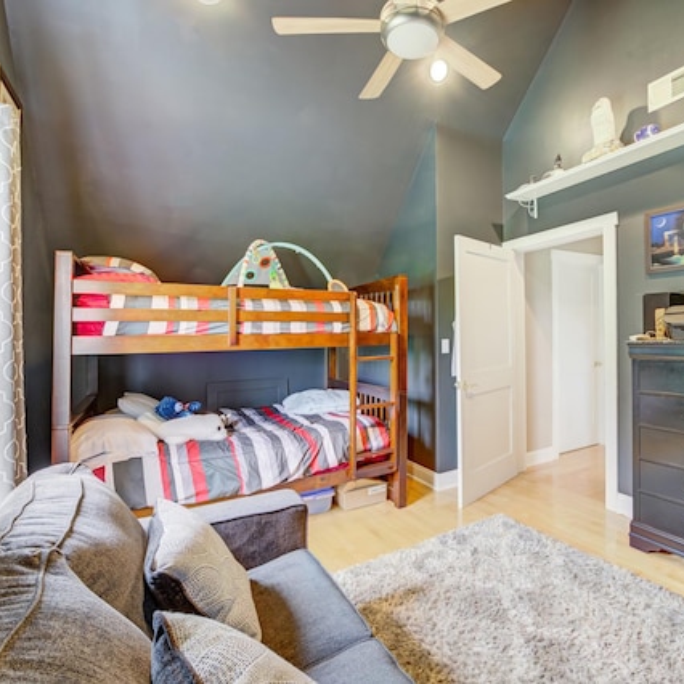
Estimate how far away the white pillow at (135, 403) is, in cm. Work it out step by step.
Edge pixels: (117, 400), (155, 412)
Physical size ≈ 28.6 cm
Size in pixels = sqrt((155 - 117)^2 + (412 - 400)^2) = 40 px
Focal length ≈ 430 px
Distance from the camera = focal length * physical size / size in pixels = 430 * 28.6 / 40 = 307.4 cm
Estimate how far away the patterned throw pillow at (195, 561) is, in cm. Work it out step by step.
Edge pixels: (158, 500), (260, 640)
Physical size ≈ 41.9 cm
Size in pixels = sqrt((260 - 158)^2 + (640 - 500)^2) = 173 px
Distance from the camera = focal length * physical size / size in pixels = 430 * 41.9 / 173 = 104.1 cm
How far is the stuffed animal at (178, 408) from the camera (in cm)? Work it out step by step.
Edge pixels: (155, 405), (198, 412)
Physical size ≈ 32.1 cm
Size in pixels = sqrt((198 - 155)^2 + (412 - 405)^2) = 44 px
Distance from the camera = focal length * physical size / size in pixels = 430 * 32.1 / 44 = 313.7 cm
